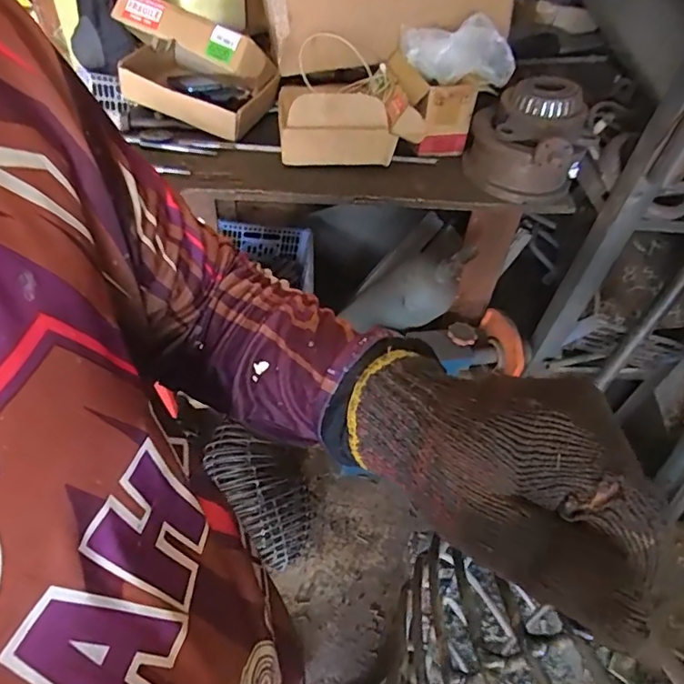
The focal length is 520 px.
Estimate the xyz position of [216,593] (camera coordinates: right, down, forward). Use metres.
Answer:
(-0.065, 0.131, 0.273)

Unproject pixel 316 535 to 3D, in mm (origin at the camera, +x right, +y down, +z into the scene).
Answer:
(-66, 494, 1338)

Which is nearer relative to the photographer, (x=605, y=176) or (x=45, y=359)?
(x=45, y=359)

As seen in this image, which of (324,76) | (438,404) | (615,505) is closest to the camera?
(615,505)

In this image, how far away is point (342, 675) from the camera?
1148 mm

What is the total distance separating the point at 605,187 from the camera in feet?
3.287

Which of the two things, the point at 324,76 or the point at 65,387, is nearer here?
the point at 65,387

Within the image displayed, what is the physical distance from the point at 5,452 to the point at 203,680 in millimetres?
154

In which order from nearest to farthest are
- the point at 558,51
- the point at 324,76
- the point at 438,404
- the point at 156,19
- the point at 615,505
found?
1. the point at 615,505
2. the point at 438,404
3. the point at 156,19
4. the point at 324,76
5. the point at 558,51

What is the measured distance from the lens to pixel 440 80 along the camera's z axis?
3.411 ft

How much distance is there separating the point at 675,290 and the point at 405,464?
1002mm

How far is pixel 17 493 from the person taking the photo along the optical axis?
17.2cm

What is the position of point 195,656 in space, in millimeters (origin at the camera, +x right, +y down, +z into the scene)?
(-70, 149, 248)

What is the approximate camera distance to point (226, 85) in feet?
3.680

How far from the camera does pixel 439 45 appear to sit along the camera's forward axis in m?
1.026

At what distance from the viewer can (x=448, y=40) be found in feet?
3.314

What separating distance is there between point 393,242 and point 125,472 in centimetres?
152.2

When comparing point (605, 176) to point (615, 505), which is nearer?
point (615, 505)

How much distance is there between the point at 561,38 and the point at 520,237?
59.0 cm

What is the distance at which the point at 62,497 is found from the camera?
0.617ft

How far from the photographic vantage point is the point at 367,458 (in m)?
0.259

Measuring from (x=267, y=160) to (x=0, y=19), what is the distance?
88.7 centimetres

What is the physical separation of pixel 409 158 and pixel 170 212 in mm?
893
